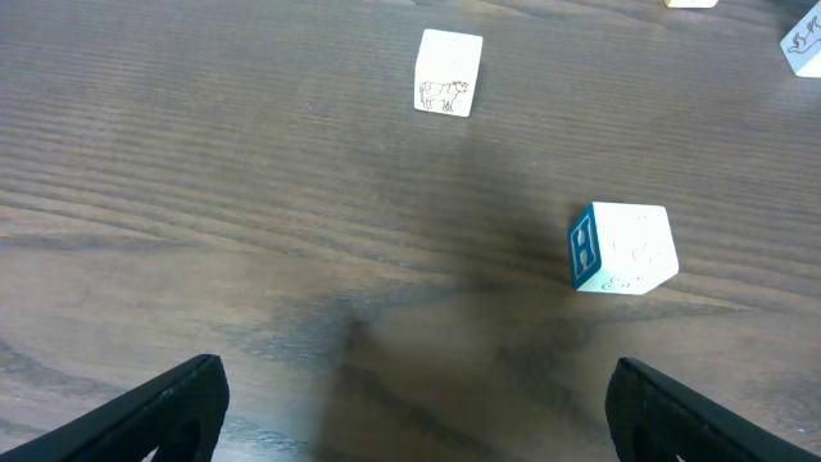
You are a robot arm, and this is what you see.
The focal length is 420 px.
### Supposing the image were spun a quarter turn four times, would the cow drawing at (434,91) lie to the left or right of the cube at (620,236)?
left

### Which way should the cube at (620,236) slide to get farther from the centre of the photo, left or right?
right

